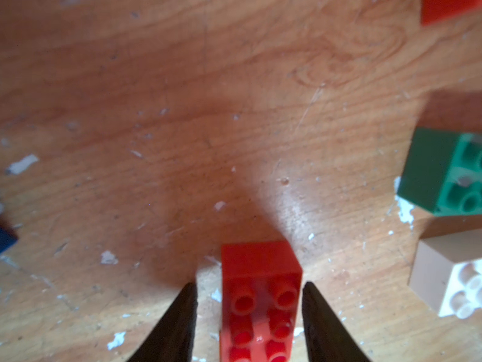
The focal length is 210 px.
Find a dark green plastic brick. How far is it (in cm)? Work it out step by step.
Location: (468, 173)
Edges: (467, 214), (473, 133)
Size in the image = √((473 - 467)² + (214 - 133)²) = 81 px
Physical size ≈ 3.0 cm
Depth = focal length × physical size / size in the image = 210 × 3.0 / 81 = 7.8 cm
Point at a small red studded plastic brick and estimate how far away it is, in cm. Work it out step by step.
Location: (261, 267)
Edges: (222, 302), (297, 304)
Size in the image = √((297 - 222)² + (304 - 302)²) = 75 px
Physical size ≈ 2.9 cm
Depth = focal length × physical size / size in the image = 210 × 2.9 / 75 = 8.1 cm
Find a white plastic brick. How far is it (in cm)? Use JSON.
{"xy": [474, 269], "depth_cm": 9.9}
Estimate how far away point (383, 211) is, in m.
0.10
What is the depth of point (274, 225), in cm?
9.4
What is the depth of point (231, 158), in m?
0.08
